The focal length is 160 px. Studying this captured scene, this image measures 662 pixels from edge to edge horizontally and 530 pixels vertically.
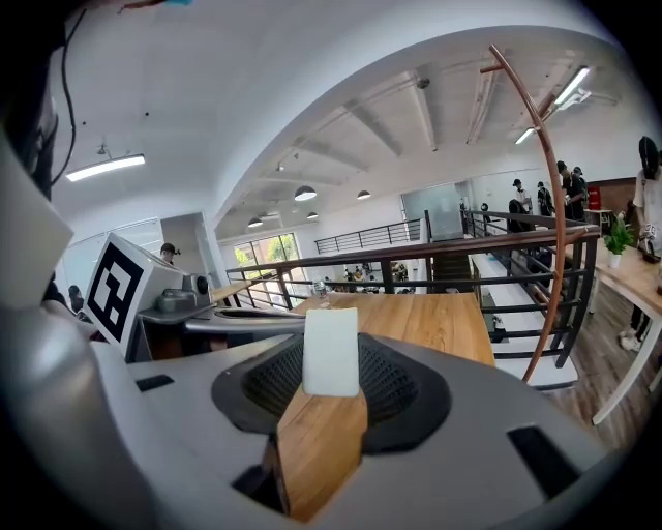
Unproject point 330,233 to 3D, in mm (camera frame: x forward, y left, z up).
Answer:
(6865, 88, 1220)

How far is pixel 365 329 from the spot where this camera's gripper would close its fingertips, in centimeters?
57.3

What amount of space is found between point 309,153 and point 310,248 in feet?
13.640

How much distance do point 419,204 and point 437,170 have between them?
4.425 feet

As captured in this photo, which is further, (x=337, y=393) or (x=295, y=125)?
(x=295, y=125)

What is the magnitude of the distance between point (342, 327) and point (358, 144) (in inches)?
186.63

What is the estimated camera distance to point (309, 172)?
4.375 meters

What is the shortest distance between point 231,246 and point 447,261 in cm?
728.6

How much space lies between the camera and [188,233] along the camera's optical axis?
8.299ft

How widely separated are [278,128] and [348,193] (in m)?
5.271

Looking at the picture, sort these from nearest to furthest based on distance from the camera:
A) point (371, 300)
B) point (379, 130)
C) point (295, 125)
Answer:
point (371, 300)
point (295, 125)
point (379, 130)

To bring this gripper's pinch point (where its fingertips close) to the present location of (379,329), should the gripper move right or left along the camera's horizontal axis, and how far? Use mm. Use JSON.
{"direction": "right", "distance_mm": 194}

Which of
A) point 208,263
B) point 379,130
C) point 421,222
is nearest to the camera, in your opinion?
point 208,263

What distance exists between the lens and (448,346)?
15.47 inches

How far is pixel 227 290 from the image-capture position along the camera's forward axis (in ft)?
6.563

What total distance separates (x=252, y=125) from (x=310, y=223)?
5607 mm

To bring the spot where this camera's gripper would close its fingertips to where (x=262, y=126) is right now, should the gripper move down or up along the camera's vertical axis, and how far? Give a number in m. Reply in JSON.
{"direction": "up", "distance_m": 1.343}

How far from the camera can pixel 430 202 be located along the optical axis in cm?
489.1

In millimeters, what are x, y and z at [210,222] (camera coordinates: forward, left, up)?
(2629, 2443, 779)

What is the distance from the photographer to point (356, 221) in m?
6.073

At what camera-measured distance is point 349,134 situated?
3055 mm

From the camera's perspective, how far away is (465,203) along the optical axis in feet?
13.739

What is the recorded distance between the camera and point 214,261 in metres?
2.697

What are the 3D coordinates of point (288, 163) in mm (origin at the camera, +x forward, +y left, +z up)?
(3498, 1118, 2466)

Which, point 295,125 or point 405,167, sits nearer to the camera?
point 295,125

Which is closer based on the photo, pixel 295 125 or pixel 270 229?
pixel 295 125

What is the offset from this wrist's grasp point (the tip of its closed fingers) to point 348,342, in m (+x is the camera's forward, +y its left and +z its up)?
(-0.018, -0.016, 0.004)
